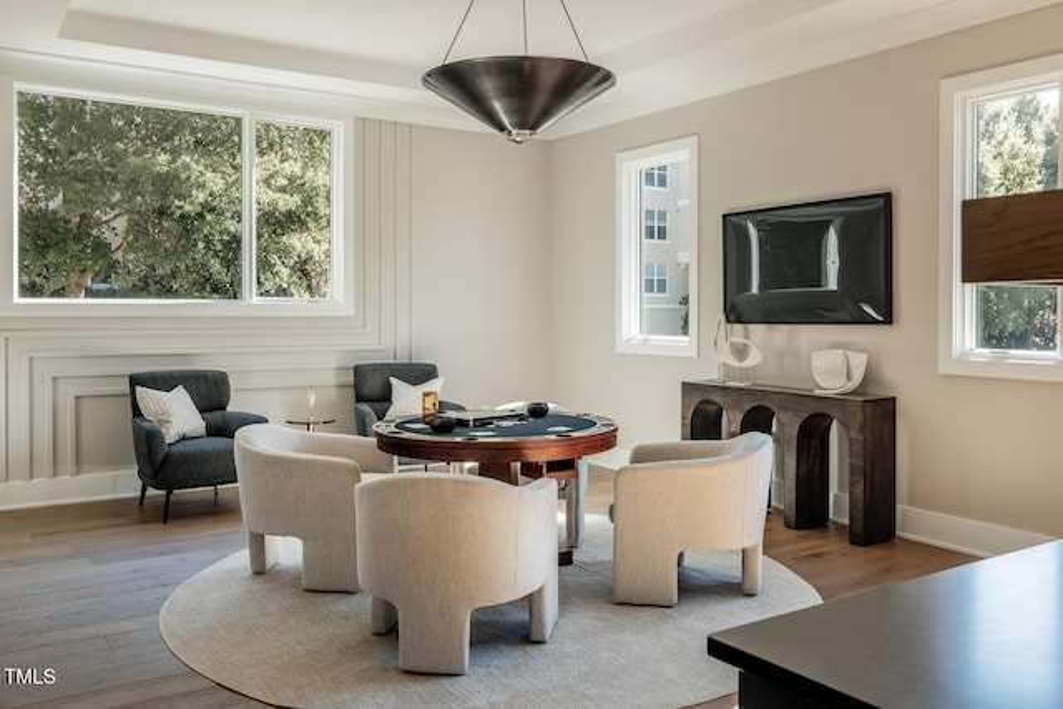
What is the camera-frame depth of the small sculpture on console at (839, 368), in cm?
498.4
